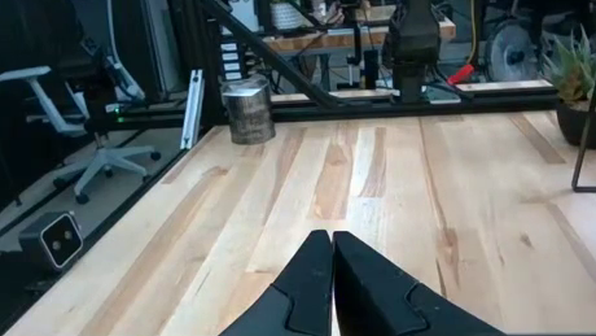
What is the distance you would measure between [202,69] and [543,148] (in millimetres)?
560

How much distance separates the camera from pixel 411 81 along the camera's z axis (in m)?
0.72

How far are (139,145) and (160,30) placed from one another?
1.25 m

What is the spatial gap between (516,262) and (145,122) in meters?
0.72

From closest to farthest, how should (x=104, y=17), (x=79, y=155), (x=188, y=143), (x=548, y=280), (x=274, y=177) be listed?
(x=548, y=280) → (x=274, y=177) → (x=188, y=143) → (x=104, y=17) → (x=79, y=155)

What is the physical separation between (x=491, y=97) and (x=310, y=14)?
133.2cm

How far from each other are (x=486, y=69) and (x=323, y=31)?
1.92 meters

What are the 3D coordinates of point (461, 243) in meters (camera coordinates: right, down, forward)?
(0.156, 0.072, 0.397)

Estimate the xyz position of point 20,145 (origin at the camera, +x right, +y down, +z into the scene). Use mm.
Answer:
(-1793, -141, 2699)

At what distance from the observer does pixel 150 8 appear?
11.968ft

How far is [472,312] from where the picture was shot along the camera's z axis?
31.9 centimetres

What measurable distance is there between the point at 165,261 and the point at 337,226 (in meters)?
0.18

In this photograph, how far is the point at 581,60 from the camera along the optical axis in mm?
539

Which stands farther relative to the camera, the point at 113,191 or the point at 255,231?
the point at 113,191

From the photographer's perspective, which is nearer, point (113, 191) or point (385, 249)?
point (385, 249)

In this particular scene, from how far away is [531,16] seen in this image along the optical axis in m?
3.76

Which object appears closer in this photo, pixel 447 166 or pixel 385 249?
pixel 385 249

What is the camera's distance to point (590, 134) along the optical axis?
0.52 metres

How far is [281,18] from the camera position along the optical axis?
190.5 cm

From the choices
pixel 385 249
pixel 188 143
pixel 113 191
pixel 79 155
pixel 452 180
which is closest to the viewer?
pixel 385 249

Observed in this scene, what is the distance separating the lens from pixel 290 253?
0.41 m

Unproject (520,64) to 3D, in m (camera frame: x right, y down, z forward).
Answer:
(1.672, -0.778, 3.167)

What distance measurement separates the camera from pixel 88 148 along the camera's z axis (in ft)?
10.92
